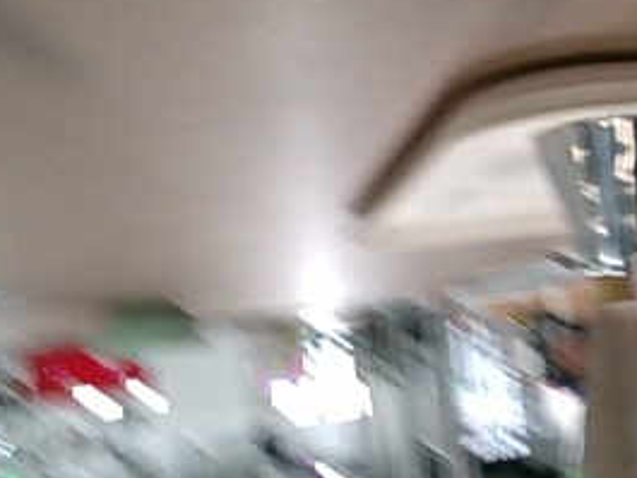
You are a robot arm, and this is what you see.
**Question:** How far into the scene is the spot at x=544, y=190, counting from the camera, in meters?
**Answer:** 0.430 m.

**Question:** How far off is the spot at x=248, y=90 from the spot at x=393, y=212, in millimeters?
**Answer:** 203 mm.

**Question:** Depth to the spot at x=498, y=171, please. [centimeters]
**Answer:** 36.1 cm.

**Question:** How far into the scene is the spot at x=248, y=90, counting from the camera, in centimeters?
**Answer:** 22.4 cm.

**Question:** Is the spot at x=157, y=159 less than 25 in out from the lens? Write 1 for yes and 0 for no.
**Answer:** 1

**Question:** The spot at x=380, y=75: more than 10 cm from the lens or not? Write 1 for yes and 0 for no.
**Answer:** 1

